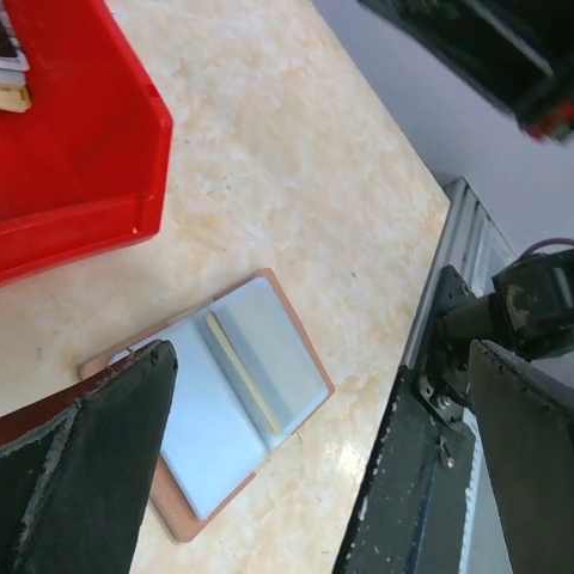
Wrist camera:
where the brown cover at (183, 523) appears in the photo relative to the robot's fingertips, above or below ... below
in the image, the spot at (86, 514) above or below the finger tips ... below
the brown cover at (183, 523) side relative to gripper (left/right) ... left
